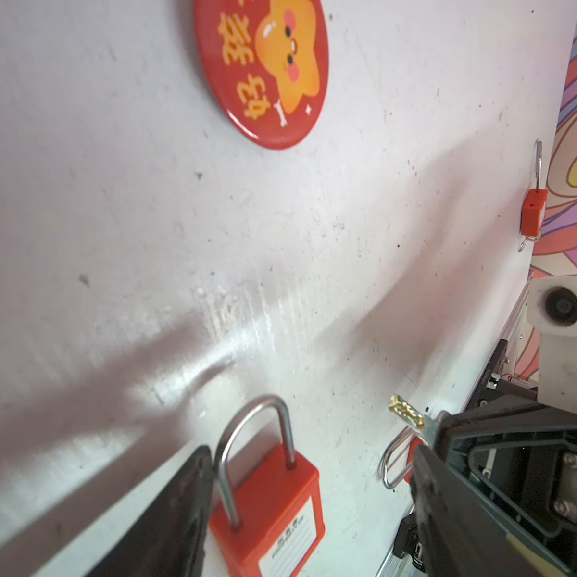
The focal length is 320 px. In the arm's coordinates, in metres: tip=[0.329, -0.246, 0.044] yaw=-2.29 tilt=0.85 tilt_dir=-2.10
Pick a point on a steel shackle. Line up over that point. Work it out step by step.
Steel shackle: pixel (238, 425)
Spot straight below the gripper: (238, 413)
Gap right in the picture ≈ -0.007 m
Gap up in the picture ≈ 0.006 m, ignoring height (the point only appears below the landing spot because of the viewpoint)
Picture right, in the arm's axes = (cos(yaw), sin(yaw)) = (cos(-2.29), sin(-2.29)) = (-0.659, -0.752)
Picture up, in the arm's axes = (-sin(yaw), cos(yaw)) = (0.752, -0.659)
Move = gap right × picture right + gap up × picture up = -0.007 × (-0.659, -0.752) + 0.006 × (0.752, -0.659) = (0.009, 0.001) m
Goal = tip + move = (0.329, -0.246) + (0.009, 0.001) = (0.338, -0.245) m
Length of the move = √(0.009² + 0.001²) = 0.009 m
Lined up to begin with (within 0.02 m)? 0.009 < 0.02, so yes
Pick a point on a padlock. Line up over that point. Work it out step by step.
Padlock: pixel (269, 532)
Spot straight below the gripper: (238, 413)
Gap right in the picture ≈ -0.005 m, ignoring height (the point only appears right of the landing spot because of the viewpoint)
Gap up in the picture ≈ -0.031 m
Picture right, in the arm's axes = (cos(yaw), sin(yaw)) = (cos(-2.29), sin(-2.29)) = (-0.659, -0.752)
Picture up, in the arm's axes = (-sin(yaw), cos(yaw)) = (0.752, -0.659)
Move = gap right × picture right + gap up × picture up = -0.005 × (-0.659, -0.752) + (-0.031) × (0.752, -0.659) = (-0.020, 0.024) m
Goal = tip + move = (0.329, -0.246) + (-0.020, 0.024) = (0.309, -0.222) m
Length of the move = √((-0.020)² + 0.024²) = 0.031 m
Lined up to begin with (within 0.02 m)? 0.031 ≥ 0.02, so no
